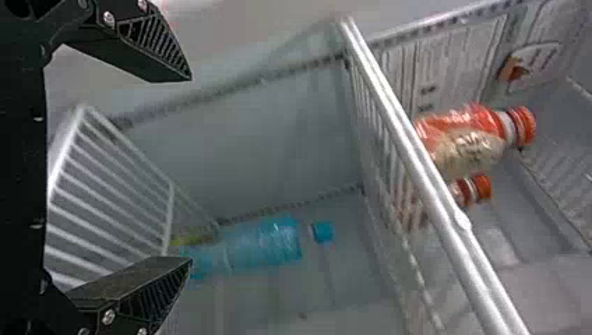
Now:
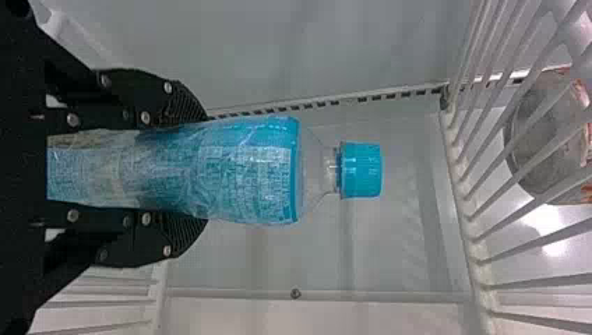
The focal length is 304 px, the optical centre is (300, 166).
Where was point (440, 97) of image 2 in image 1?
[361, 189]
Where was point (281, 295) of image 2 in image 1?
[294, 319]
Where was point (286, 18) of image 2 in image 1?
[279, 169]
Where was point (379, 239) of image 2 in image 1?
[344, 274]
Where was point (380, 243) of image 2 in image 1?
[346, 276]
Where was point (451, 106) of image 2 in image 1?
[366, 195]
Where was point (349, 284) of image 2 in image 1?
[333, 303]
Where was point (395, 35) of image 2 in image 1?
[331, 167]
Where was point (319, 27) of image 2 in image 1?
[294, 169]
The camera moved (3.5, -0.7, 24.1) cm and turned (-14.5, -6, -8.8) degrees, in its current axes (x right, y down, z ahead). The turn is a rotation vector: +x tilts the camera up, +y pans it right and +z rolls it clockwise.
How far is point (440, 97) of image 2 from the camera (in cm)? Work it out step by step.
In image 1: (361, 189)
Lens distortion: small
With the camera's turn undone = (361, 189) rotated by (14.5, 6, 8.8) degrees = (397, 123)
Shift in x = 397 - 440 = -43 px
Pixels from centre = 397 - 300 = 97 px
Depth = (focal length * move right - pixels from centre * move ahead) / shift = (304 * 3.5 - 97 * 24.1) / (-43) = (1064 - 2337.7) / (-43) = -1273.7 / (-43) = 29.6 cm
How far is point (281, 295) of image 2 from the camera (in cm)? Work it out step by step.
In image 1: (294, 319)
Lens distortion: small
With the camera's turn undone = (294, 319) rotated by (14.5, 6, 8.8) degrees = (309, 232)
Shift in y = 232 - 295 = -63 px
Pixels from centre = 232 - 166 = 66 px
Depth = (focal length * move down - pixels from centre * move ahead) / shift = (304 * (-0.7) - 66 * 24.1) / (-63) = (-212.8 - 1590.6) / (-63) = -1803.4 / (-63) = 28.6 cm
